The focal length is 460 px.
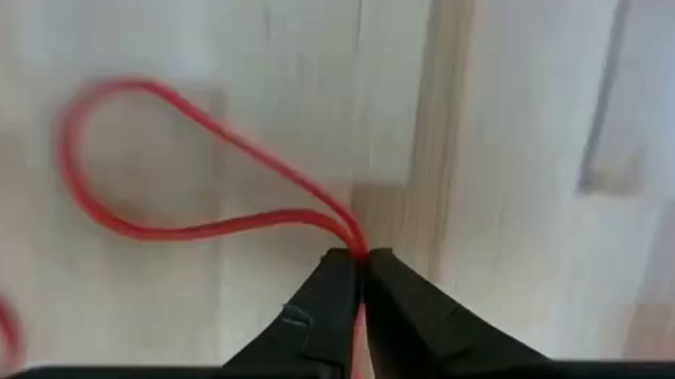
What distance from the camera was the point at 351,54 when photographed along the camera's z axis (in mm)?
105

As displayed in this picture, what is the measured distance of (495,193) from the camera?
117mm

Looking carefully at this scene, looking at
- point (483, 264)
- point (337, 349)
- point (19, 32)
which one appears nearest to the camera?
point (337, 349)

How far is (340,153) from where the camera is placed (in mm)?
110

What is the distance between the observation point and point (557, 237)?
0.401ft

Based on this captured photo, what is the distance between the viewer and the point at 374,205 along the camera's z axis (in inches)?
4.50

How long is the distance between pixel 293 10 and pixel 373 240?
0.187ft

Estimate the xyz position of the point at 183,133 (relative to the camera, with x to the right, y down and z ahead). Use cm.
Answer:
(-3.5, -1.3, 10.5)

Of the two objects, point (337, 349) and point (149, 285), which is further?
point (149, 285)

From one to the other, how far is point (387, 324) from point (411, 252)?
0.039 metres

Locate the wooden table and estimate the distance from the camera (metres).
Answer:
(581,67), 0.112 metres

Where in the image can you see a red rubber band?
(174, 174)

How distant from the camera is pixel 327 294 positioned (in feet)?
0.259

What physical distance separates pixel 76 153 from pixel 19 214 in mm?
21

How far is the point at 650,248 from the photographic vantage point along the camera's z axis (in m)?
0.126

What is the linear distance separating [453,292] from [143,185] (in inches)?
3.24

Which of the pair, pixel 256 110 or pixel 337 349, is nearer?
pixel 337 349

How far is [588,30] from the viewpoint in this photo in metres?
0.110

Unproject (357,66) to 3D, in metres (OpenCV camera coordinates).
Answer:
(0.004, -0.028, 0.106)
